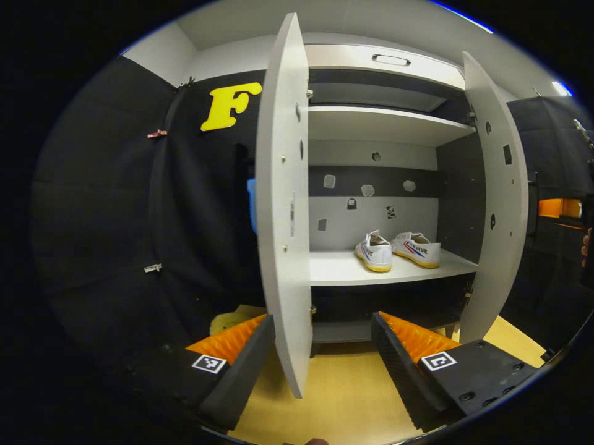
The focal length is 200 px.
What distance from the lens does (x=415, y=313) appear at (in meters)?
0.476

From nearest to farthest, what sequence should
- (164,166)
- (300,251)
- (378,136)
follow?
1. (300,251)
2. (378,136)
3. (164,166)

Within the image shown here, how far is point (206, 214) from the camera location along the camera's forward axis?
2.707ft

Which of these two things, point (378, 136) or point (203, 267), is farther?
point (203, 267)

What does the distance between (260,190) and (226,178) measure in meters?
0.731

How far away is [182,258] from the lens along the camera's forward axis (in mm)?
844

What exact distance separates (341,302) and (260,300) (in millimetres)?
418

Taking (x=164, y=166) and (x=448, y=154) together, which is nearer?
(x=448, y=154)

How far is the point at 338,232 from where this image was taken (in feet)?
2.306

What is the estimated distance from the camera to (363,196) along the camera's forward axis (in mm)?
676

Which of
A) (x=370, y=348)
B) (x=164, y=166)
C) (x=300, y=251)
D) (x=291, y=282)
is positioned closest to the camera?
(x=291, y=282)

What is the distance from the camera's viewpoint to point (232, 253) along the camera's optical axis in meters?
0.837

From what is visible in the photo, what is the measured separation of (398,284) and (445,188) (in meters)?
0.454

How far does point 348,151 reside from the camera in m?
0.666

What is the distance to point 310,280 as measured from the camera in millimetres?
435

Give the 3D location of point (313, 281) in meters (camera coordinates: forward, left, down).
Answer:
(0.432, -0.035, 0.153)

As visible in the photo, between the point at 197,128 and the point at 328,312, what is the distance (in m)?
1.073

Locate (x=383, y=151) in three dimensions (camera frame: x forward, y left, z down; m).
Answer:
(0.645, -0.315, -0.304)

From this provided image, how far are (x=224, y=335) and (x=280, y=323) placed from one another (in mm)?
87

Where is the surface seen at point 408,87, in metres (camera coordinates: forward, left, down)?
(0.404, -0.329, -0.489)

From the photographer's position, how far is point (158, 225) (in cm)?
78.6

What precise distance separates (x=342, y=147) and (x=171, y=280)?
1.041 metres

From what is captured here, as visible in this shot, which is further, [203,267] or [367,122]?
[203,267]
